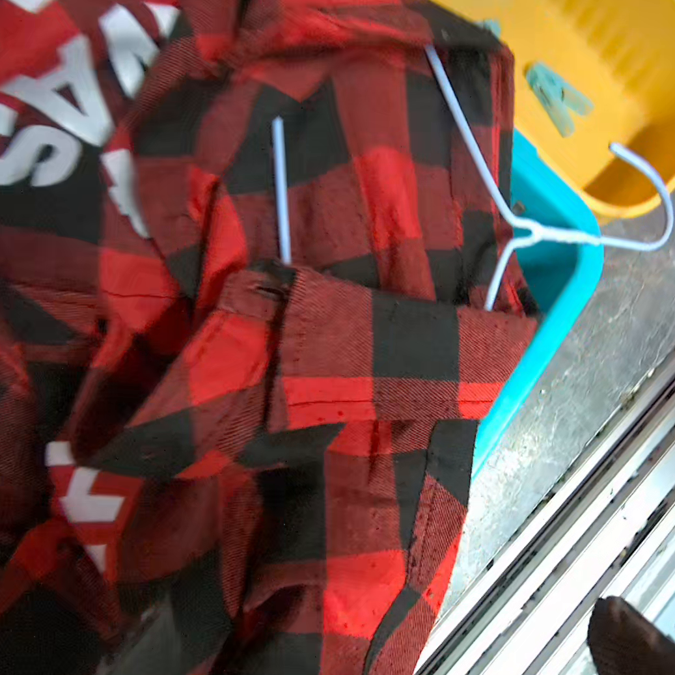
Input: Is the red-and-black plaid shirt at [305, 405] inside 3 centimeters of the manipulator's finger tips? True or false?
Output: False
